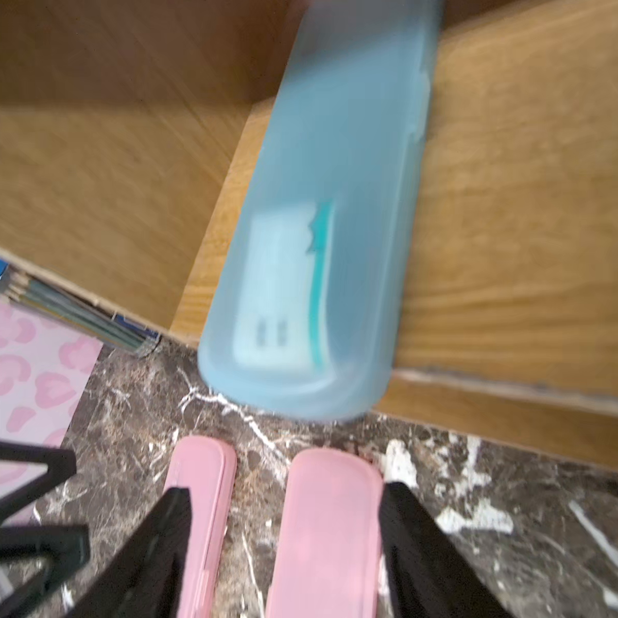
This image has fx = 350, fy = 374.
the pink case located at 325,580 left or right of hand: right
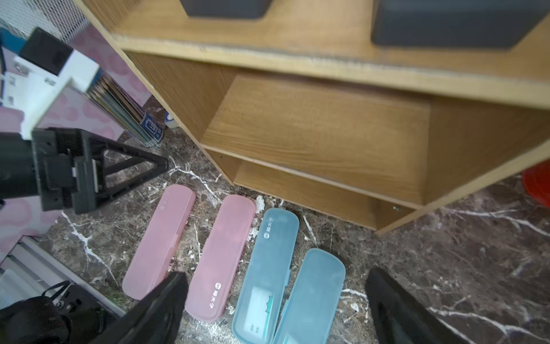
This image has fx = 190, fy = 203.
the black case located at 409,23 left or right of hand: right
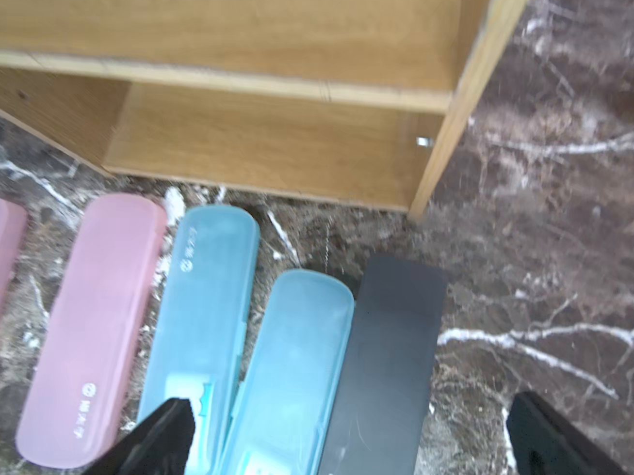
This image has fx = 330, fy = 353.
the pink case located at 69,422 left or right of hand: left
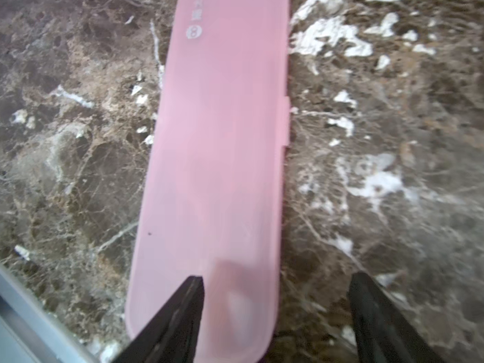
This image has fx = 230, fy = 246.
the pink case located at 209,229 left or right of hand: left
